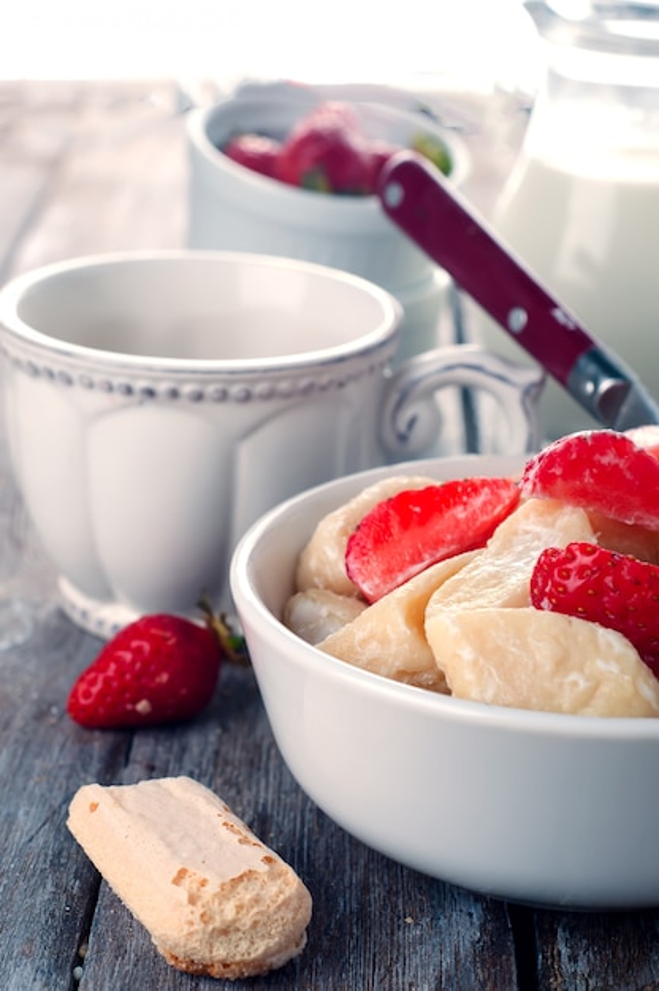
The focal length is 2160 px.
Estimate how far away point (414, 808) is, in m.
0.424
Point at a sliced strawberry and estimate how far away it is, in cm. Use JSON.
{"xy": [425, 531], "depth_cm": 46.8}
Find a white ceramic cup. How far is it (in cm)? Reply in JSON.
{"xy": [311, 212], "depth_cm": 66.2}
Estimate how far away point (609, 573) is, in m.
0.425
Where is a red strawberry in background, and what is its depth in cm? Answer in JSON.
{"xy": [151, 673], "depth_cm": 49.7}
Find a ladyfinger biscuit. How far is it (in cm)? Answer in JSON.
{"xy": [192, 876], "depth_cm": 42.1}
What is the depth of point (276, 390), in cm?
51.8
